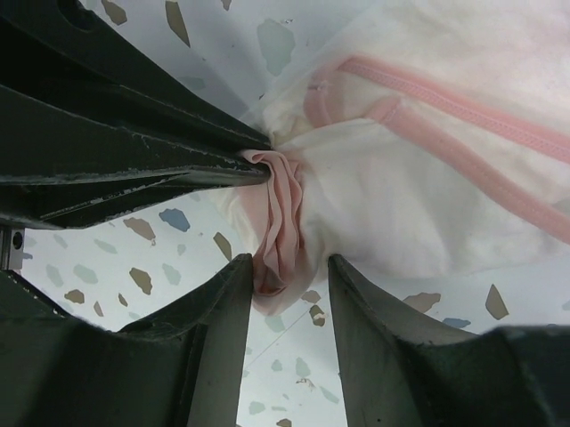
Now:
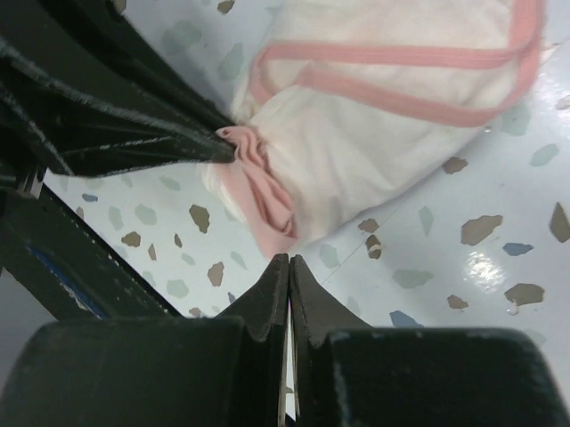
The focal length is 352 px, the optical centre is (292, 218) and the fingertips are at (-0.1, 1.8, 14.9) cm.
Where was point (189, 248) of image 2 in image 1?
[135, 307]
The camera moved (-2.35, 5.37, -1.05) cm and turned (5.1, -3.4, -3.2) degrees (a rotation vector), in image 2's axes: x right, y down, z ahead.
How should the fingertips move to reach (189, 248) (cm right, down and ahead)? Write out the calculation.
Same point in image 1: (135, 307)
Lens distortion: small
Corrected for the turn = (135, 307) rotated by (-5.1, 3.4, 3.2) degrees = (150, 330)
Shift in y = 330 - 248 = 82 px
Pixels from centre = 330 - 218 = 112 px
Depth = (focal length * move down - pixels from centre * move ahead) / shift = (352 * 5.37 - 112 * (-1.05)) / 82 = (1890.24 - (-117.6)) / 82 = 2007.84 / 82 = 24.5 cm
Right of the camera = (x - centre x) * depth / focal length = (189 - 292) * 24.5 / 352 = -7.2 cm
Down from the camera = (y - centre y) * depth / focal length = (248 - 218) * 24.5 / 352 = 2.1 cm
From the fingertips = (right, down, depth) - fingertips = (-7.2, 2.1, 24.5) - (-0.1, 1.8, 14.9) = (-7.1, 0.3, 9.6) cm
Is that point where the fingertips would close? no
